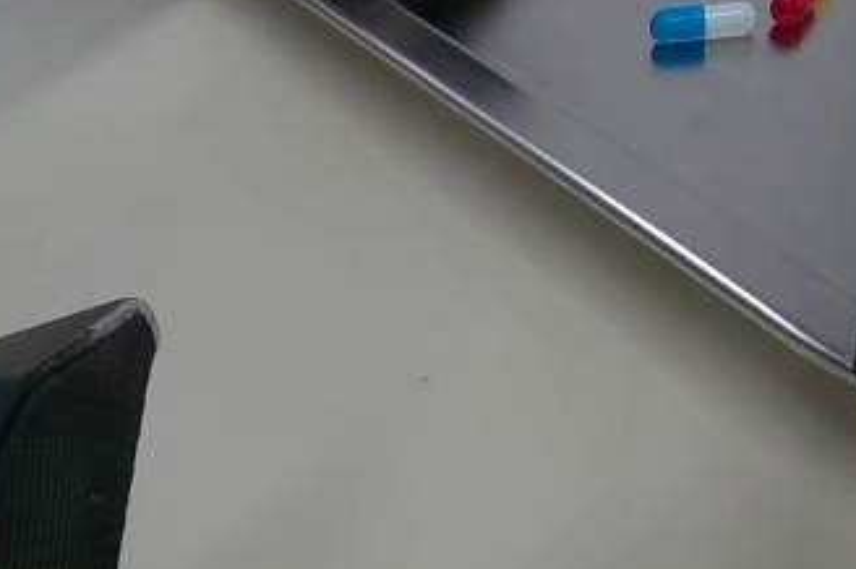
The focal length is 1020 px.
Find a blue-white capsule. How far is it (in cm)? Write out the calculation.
Position in the image: (692, 22)
Edges: (650, 26), (754, 19)
Size in the image = √((754 − 650)² + (26 − 19)²) = 104 px
Actual size ≈ 2.2 cm
Distance from the camera = focal length × actual size ÷ size in the image = 1020 × 2.2 ÷ 104 = 21.6 cm
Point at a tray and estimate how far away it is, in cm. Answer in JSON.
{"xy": [831, 152], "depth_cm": 19.3}
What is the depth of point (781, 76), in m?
0.209
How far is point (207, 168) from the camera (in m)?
0.226
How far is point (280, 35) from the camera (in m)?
0.255
